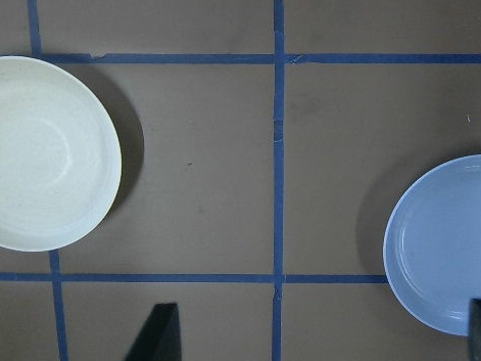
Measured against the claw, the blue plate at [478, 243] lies right.
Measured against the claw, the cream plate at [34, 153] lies left.
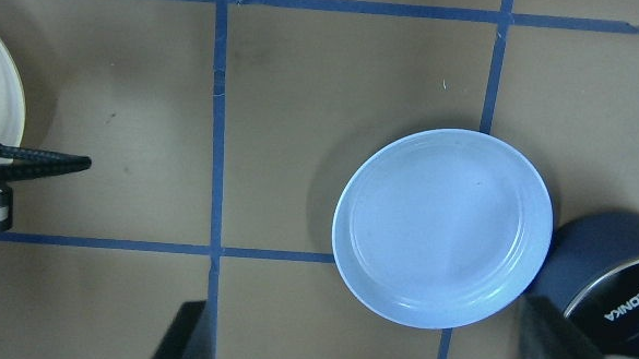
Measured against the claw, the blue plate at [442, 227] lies right.
